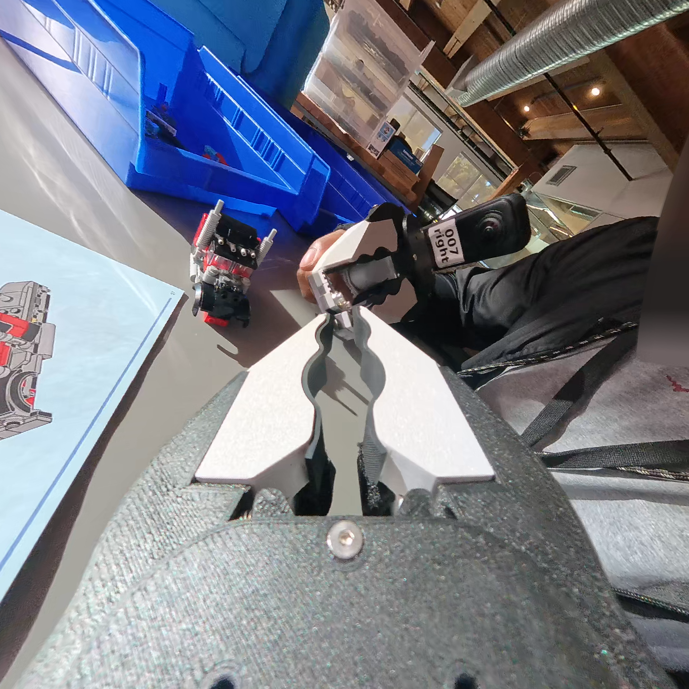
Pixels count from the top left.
Prompt: The grey table located at (x=93, y=208) is how far from the camera? In m, please.
Response: Along the camera's viewing axis, the grey table located at (x=93, y=208) is 0.217 meters out.

Prompt: is the open instruction booklet located at (x=93, y=335) closer than 0.3 meters to the camera
Write 1 for yes and 0 for no.
Response: 1

Prompt: What's the camera depth reading for the spot at pixel (x=511, y=43)? In m, please.
Response: From the lens, the spot at pixel (x=511, y=43) is about 3.184 meters away.

Prompt: Check which of the spot at pixel (x=600, y=68) and the blue bins located at (x=231, y=149) is farther from the camera.
Response: Looking at the spot at pixel (x=600, y=68) and the blue bins located at (x=231, y=149), the one further back is the spot at pixel (x=600, y=68).

Prompt: Distance of the blue bins located at (x=231, y=149) relative to the open instruction booklet located at (x=93, y=335)? In m, please.
Response: A string stretched from the open instruction booklet located at (x=93, y=335) to the blue bins located at (x=231, y=149) would measure 0.387 meters.

Prompt: I'd like the distance from the camera to the spot at pixel (x=360, y=433). In m, please.
Response: The spot at pixel (x=360, y=433) lies at roughly 0.233 meters from the camera.

Prompt: Give an estimate of the distance between the spot at pixel (x=360, y=433) and the spot at pixel (x=600, y=68). In m, please.
Response: The vector from the spot at pixel (x=360, y=433) to the spot at pixel (x=600, y=68) has a length of 4.514 meters.

Prompt: what is distance of the spot at pixel (x=551, y=81) to the camera
In m, please.
Response: The distance from the camera to the spot at pixel (x=551, y=81) comes out to 3.605 meters.

